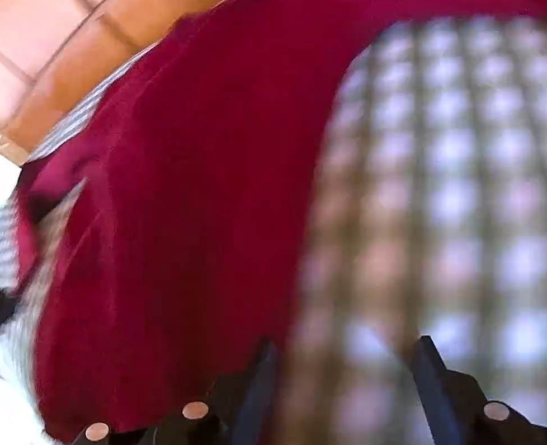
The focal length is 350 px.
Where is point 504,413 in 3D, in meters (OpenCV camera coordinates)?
(0.054, 0.046, 0.060)

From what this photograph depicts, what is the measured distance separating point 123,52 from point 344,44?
0.583 m

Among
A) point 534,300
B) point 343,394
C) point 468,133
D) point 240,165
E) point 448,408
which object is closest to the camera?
point 448,408

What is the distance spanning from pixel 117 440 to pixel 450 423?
88 millimetres

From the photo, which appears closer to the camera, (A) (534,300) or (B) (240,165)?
(A) (534,300)

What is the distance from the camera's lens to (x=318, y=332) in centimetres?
15.0

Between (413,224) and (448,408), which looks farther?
(413,224)

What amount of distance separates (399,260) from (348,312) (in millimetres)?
33

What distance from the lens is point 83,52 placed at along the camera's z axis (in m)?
0.632

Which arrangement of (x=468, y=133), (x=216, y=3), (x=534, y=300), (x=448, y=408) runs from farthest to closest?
(x=216, y=3) → (x=468, y=133) → (x=534, y=300) → (x=448, y=408)

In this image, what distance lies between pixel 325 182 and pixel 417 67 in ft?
0.351

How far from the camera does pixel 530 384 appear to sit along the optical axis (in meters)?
0.093

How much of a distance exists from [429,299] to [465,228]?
37 mm

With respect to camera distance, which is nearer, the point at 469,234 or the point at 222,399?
the point at 222,399

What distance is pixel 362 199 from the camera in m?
0.173

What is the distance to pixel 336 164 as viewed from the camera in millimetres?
193

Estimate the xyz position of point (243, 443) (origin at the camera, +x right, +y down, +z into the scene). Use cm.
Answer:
(-1.0, 5.5, 7.5)

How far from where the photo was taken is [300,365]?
147 mm

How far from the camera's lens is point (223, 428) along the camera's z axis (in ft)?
0.241

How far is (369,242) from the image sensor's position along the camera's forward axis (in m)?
0.159

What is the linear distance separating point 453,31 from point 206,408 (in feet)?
0.907

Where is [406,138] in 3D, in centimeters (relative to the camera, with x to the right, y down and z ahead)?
(7.1, -4.8, 17.8)

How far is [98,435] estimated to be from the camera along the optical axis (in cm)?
7.0
